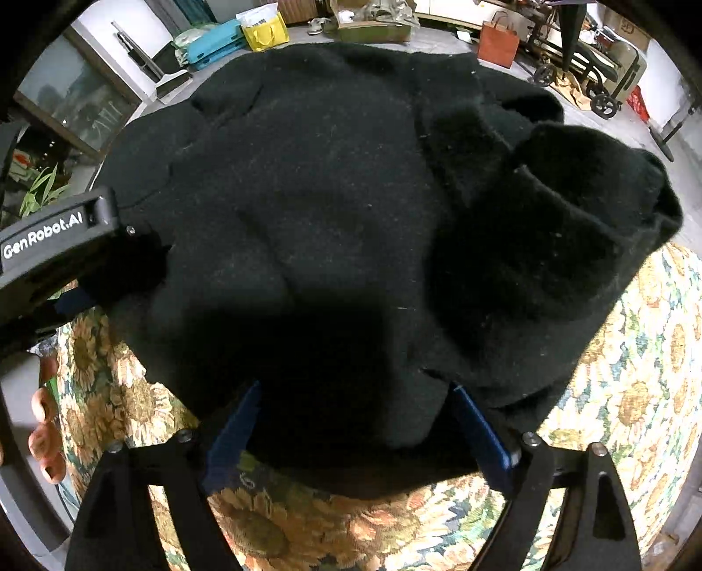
Query: How much distance separates the camera from the point at (373, 174) in inches? Return JSON.
Result: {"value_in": 4.4}
Query: depth of the point at (509, 346)
Use inches. Return JSON.
Result: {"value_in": 3.6}
Query: What's the range from the camera to the point at (285, 165) in inches? Return JSON.
Result: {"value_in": 4.7}
Query: Quick one: depth of the point at (443, 196) in inches? Return JSON.
Result: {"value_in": 4.2}
Query: How far into the scene is the point at (386, 170), counting from the camera in inches? Return JSON.
Result: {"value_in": 4.4}
Query: Along the viewing direction, how far away is the point at (488, 171) in inches? Return JSON.
Result: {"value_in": 3.9}
Query: How far from the camera would you say the point at (469, 182) is in inches? Return JSON.
Result: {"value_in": 4.0}
